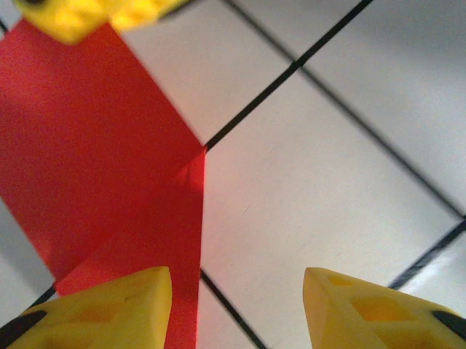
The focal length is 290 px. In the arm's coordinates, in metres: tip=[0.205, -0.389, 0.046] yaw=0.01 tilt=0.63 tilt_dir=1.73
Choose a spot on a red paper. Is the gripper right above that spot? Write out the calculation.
Red paper: pixel (70, 174)
Where the gripper would land: (244, 265)
Offset right in the picture ≈ -0.072 m
Offset up in the picture ≈ 0.040 m
Picture right, in the arm's axes = (cos(yaw), sin(yaw)) = (cos(0.01), sin(0.01)) = (1.000, 0.010)
Picture up, in the arm's axes = (-sin(yaw), cos(yaw)) = (-0.010, 1.000)
Move = offset right × picture right + offset up × picture up = -0.072 × (1.000, 0.010) + 0.040 × (-0.010, 1.000) = (-0.072, 0.039) m
New position = tip + move = (0.205, -0.389) + (-0.072, 0.039) = (0.133, -0.350) m
Distance to move = √((-0.072)² + 0.039²) = 0.082 m
Lined up (within 0.02 m)? 0.082 ≥ 0.02, so no
